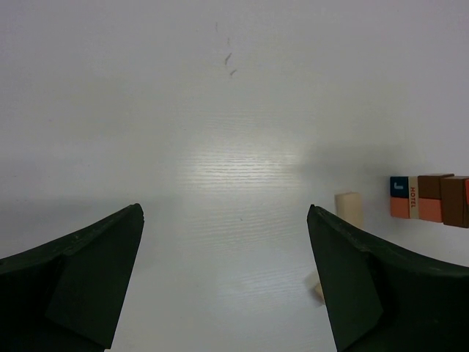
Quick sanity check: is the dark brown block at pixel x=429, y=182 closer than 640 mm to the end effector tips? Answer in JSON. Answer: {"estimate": true}
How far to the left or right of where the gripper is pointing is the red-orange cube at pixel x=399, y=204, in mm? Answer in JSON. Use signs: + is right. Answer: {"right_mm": 246}
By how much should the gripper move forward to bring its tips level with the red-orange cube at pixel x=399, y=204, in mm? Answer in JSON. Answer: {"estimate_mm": 153}
